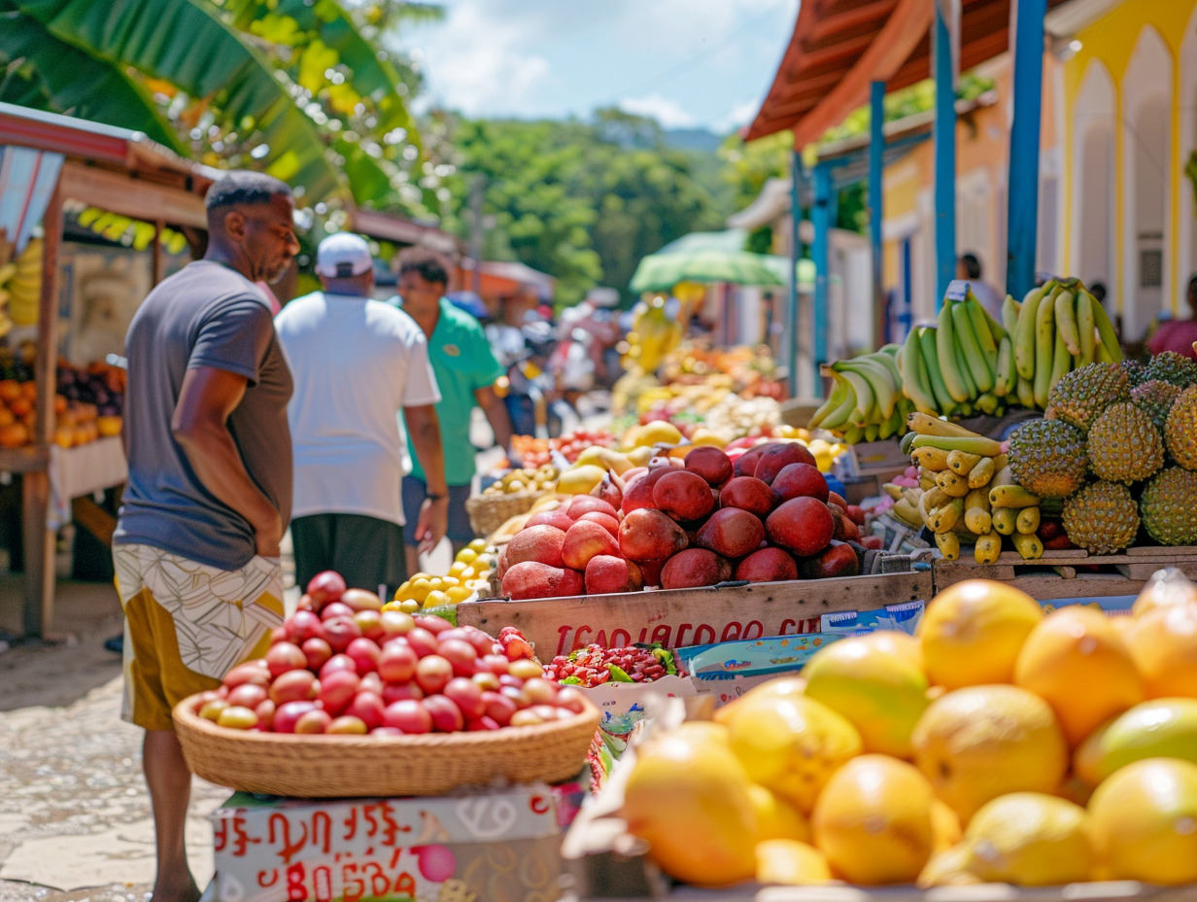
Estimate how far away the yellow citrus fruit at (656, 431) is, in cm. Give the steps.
Edges: (635, 438), (682, 434)
Real span ≈ 23.8 cm
Span in pixels = √((682 - 635)² + (438 - 434)²) = 47 px
Focal length ≈ 1120 px
Distance from the camera = focal length × real span / span in pixels = 1120 × 23.8 / 47 = 567.1 cm
